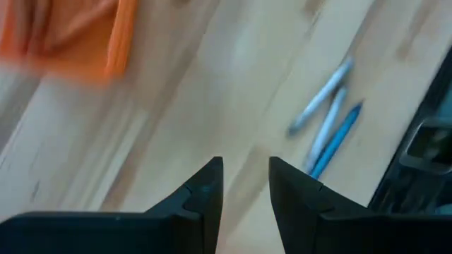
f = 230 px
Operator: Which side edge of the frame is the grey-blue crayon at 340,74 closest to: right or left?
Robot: right
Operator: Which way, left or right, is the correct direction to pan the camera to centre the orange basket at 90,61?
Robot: left
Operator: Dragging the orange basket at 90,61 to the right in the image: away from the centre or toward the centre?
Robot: toward the centre
